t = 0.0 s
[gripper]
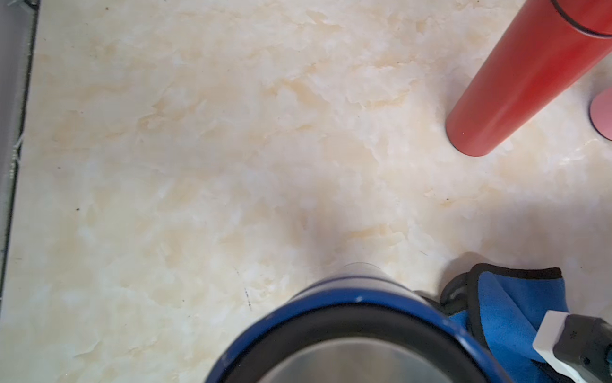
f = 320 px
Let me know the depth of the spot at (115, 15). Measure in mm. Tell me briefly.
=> Maybe 431mm.
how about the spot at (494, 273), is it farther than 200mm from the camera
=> yes
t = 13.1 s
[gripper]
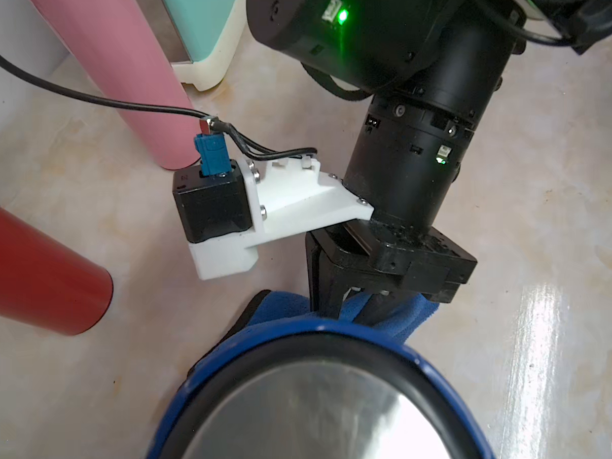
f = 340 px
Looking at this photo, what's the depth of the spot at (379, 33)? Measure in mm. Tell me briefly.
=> Around 134mm.
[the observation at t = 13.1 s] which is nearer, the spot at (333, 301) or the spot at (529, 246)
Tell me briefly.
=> The spot at (333, 301) is in front.
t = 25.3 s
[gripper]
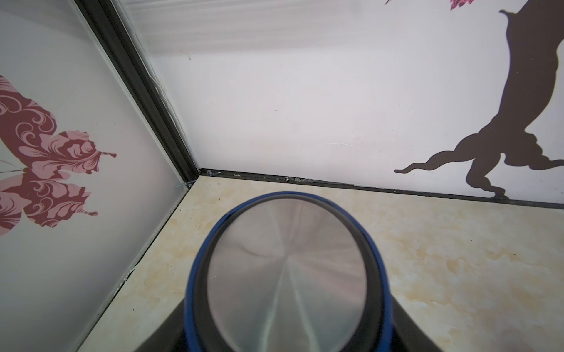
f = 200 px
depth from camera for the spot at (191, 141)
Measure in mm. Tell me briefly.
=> 445mm.
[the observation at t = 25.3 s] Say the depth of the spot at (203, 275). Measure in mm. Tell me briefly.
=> Estimated at 69mm.
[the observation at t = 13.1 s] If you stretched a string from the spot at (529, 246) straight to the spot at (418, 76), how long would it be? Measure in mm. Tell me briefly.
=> 208mm or so.
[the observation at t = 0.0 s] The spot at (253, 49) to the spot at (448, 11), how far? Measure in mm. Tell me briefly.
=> Roughly 252mm in a straight line.
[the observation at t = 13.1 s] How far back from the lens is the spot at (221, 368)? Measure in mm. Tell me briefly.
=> Looks like 72mm.
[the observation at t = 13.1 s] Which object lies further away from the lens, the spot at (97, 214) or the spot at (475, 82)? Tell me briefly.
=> The spot at (97, 214) is further away.
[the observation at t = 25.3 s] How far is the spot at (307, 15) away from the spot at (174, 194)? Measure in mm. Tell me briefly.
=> Around 428mm.
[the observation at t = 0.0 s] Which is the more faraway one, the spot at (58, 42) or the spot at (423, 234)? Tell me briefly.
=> the spot at (58, 42)
